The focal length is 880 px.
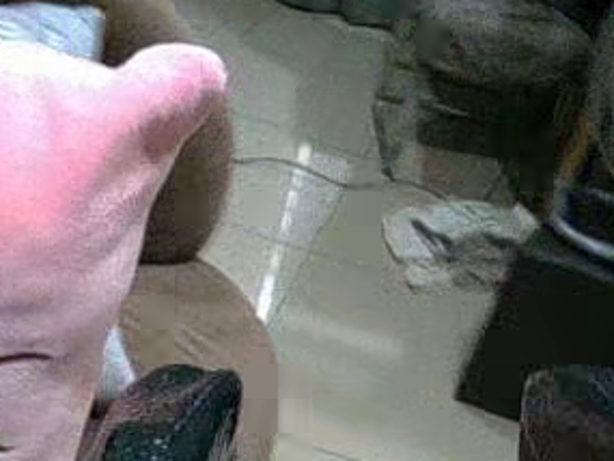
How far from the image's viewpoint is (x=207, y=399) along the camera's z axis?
0.086 metres

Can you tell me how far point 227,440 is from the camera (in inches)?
3.60

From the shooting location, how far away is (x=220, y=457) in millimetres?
83

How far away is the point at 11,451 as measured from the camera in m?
0.245

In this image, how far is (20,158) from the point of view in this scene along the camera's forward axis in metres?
0.239

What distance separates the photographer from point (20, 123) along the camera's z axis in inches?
9.59
